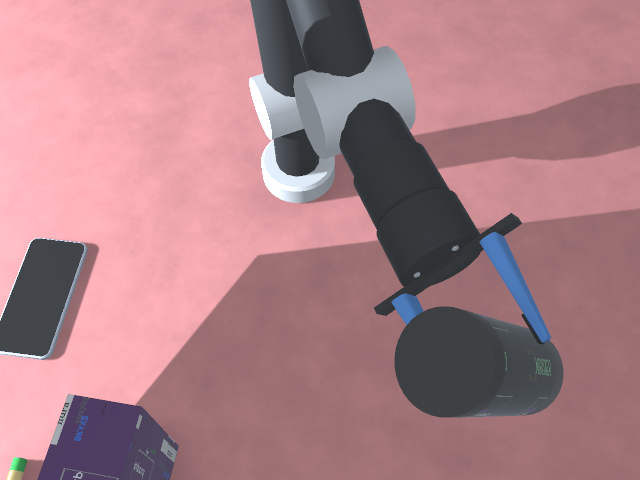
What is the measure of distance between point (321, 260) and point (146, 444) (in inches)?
12.40

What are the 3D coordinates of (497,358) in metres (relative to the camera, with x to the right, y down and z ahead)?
(0.095, 0.063, 0.359)

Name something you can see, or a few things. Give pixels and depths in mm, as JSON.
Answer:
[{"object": "phone", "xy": [40, 298], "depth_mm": 804}]

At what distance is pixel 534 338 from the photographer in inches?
17.05

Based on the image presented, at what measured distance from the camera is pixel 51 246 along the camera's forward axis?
2.750 feet

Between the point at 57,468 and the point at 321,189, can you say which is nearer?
the point at 57,468

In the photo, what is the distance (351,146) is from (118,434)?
313 mm

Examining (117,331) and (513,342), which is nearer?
(513,342)

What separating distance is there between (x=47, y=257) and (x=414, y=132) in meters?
0.505

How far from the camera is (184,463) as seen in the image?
0.717 meters

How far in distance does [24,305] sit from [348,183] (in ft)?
1.400

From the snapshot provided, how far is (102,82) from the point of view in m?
0.978

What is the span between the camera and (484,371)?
0.359 meters

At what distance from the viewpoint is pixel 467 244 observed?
0.469 meters

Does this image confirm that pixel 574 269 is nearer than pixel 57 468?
No

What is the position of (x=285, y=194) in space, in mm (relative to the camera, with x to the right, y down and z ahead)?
(-44, -58, 855)

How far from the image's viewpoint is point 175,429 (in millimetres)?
734

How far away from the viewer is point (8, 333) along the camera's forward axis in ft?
2.569
